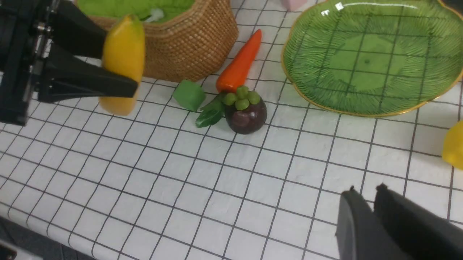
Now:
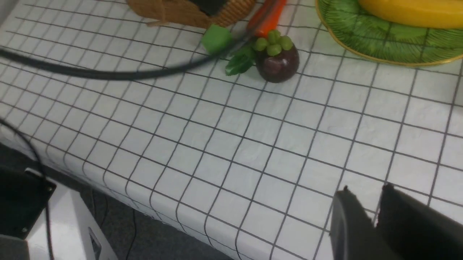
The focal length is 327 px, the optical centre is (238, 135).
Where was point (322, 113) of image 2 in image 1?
[290, 163]
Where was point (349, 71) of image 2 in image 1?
[314, 122]
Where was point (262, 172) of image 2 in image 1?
[233, 226]
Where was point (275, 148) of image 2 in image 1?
[245, 200]
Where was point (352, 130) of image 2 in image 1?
[318, 178]
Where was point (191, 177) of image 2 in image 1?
[160, 235]
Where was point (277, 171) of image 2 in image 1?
[248, 224]
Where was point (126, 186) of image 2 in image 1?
[92, 249]
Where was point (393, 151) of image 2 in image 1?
hidden
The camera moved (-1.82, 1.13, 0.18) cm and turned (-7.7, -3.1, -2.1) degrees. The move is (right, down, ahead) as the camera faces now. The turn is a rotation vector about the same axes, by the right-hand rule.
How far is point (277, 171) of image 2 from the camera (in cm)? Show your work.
Match in image 1: (248, 224)
Lens distortion: small
Without the rotation = (248, 224) rotated by (7.7, 3.1, 2.1) degrees = (263, 179)
Disparity in x = 263 − 277 = -14 px
Pixels from centre = 263 − 238 = 25 px
Depth = (focal length × move right − pixels from centre × move ahead) / disparity = (327 × (-1.82) − 25 × 0.18) / (-14) = (-595.14 − 4.5) / (-14) = -599.64 / (-14) = 42.8 cm
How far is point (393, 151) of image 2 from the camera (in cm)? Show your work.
Match in image 1: hidden, so can't triangulate
Depth by eye ≈ 39.9 cm
